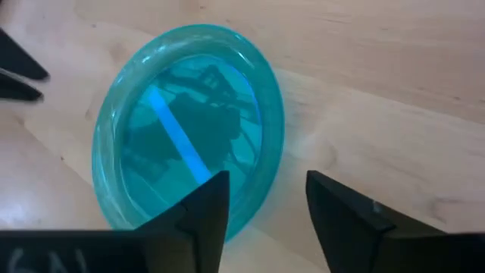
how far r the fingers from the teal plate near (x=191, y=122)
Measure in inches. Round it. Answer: About 3 inches.
